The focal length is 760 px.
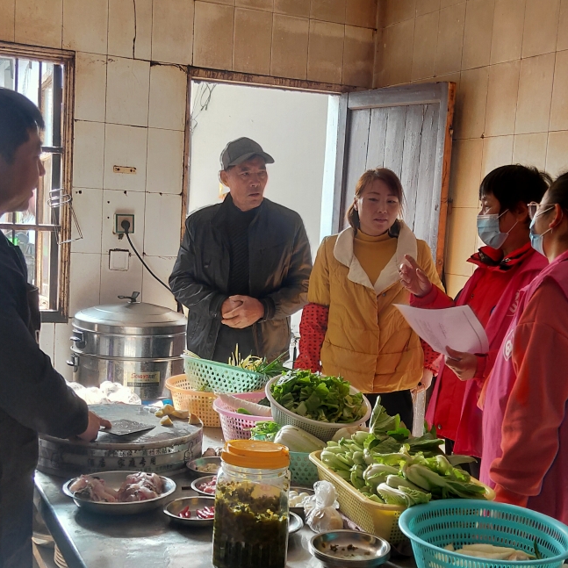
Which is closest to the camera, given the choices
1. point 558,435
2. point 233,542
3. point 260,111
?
point 233,542

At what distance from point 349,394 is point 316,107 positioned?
5872 millimetres

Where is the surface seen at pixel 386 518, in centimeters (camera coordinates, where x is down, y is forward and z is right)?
(50, 161, 22)

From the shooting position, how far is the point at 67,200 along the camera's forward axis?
4533mm

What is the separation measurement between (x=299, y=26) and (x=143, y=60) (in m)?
1.08

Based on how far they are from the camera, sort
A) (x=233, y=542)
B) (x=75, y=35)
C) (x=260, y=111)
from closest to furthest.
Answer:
(x=233, y=542), (x=75, y=35), (x=260, y=111)

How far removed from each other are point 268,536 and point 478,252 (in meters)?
1.54

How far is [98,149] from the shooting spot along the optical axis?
456 centimetres

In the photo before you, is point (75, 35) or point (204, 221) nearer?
point (204, 221)

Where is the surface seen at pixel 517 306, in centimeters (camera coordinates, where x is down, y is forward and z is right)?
(6, 208, 64)

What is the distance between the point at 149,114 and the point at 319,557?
362 centimetres

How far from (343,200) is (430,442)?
3616mm

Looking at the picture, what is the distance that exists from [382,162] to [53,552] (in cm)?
344

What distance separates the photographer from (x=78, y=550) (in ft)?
5.12

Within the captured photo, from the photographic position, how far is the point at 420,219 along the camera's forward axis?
4709 mm

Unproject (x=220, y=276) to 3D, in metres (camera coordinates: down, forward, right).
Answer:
(-0.03, 3.47, -0.29)

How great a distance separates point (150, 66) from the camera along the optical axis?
15.3ft

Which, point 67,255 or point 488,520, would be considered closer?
point 488,520

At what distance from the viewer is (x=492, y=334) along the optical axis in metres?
2.41

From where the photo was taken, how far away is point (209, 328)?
3.40 metres

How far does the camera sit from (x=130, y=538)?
5.37 feet

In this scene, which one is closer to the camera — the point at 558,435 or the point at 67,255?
the point at 558,435

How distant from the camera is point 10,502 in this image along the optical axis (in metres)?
1.81
